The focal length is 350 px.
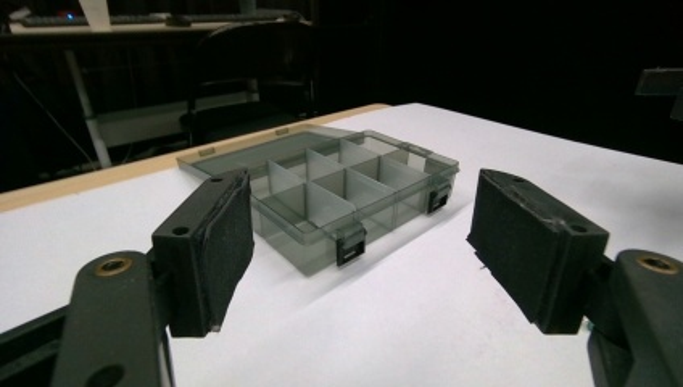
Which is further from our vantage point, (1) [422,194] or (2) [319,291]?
(1) [422,194]

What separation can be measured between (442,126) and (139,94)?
1.498m

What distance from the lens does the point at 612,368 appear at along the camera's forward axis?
0.062 metres

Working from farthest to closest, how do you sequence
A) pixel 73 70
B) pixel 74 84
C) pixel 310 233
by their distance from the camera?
pixel 74 84
pixel 73 70
pixel 310 233

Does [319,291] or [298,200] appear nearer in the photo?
[319,291]

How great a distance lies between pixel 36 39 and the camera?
870 millimetres

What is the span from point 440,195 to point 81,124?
180.2 centimetres

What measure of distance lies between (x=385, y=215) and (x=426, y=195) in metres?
0.055

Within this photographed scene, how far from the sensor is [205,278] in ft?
0.230

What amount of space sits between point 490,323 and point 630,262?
18.1 cm

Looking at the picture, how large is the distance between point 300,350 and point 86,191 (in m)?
0.332

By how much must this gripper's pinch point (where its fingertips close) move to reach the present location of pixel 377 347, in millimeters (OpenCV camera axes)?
(17, 97, 103)

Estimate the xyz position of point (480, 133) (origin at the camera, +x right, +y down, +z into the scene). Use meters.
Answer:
(0.224, -0.097, 0.561)

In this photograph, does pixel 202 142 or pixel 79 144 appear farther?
pixel 79 144

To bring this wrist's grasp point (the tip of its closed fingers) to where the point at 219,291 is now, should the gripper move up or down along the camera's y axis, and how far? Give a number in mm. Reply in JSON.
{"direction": "down", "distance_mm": 26}

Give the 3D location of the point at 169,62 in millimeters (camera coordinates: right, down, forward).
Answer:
(-778, -596, 1575)

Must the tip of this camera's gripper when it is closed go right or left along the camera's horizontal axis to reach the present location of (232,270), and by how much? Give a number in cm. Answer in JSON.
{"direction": "left", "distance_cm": 3.1}

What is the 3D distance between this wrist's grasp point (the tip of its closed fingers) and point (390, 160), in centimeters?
25.4

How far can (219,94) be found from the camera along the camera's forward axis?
177.1 centimetres

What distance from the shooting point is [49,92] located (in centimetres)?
146.1

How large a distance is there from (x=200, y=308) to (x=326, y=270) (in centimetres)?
20.3

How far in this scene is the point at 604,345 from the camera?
67 mm

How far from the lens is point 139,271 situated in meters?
0.063

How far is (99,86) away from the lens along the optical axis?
4.850ft

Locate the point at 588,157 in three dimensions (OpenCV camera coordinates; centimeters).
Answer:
(34.2, -5.1, 48.1)

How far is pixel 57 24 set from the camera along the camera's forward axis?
1.017 meters

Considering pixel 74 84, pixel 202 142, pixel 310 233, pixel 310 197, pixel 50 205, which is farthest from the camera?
pixel 74 84
